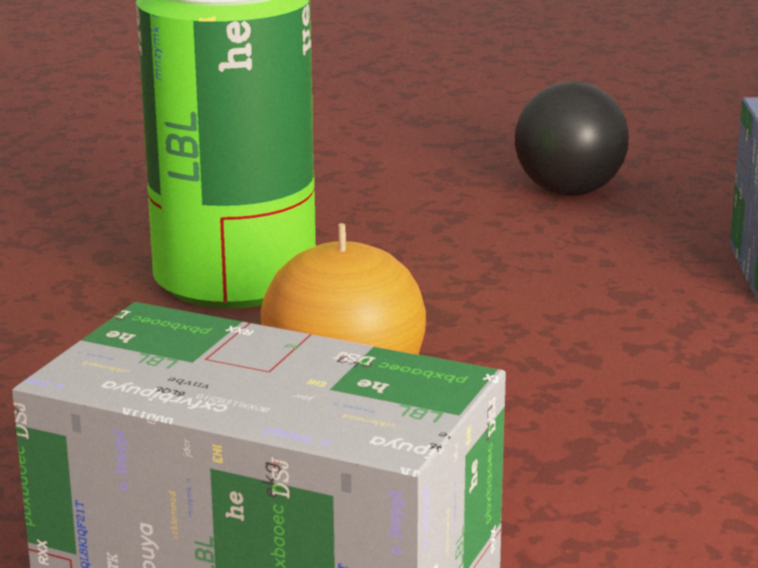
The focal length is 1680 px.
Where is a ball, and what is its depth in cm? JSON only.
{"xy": [572, 138], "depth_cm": 80.9}
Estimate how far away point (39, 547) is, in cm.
50.3
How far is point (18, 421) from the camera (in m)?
0.488
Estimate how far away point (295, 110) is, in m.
0.694
